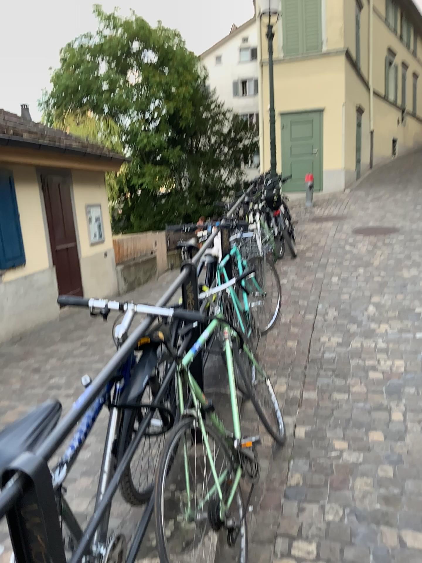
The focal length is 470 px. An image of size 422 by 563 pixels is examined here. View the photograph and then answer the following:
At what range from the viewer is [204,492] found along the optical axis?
2080 mm

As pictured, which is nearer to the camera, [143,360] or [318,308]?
[143,360]

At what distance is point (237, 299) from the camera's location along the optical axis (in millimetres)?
3342

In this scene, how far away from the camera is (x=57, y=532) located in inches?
36.2

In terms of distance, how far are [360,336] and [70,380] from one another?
265 centimetres

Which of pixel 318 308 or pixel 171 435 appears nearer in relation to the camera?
pixel 171 435

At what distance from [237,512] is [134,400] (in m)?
0.79

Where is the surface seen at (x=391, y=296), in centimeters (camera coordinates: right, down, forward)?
(174, 17, 453)

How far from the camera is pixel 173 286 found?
2020 mm

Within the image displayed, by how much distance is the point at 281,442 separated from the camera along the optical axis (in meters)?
2.48

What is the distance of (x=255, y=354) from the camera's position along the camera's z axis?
142 inches

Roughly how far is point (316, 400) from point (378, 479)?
74 cm

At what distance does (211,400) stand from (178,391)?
2.55 ft

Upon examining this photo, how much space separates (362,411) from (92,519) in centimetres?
190

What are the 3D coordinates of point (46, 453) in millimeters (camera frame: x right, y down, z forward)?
(-324, 338, 913)

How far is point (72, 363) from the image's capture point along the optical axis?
494 centimetres

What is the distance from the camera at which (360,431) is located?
255cm

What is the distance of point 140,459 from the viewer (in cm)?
211

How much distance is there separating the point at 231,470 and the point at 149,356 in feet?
2.37

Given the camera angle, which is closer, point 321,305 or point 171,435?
point 171,435

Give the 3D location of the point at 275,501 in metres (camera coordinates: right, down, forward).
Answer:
(0.28, 1.00, 2.11)
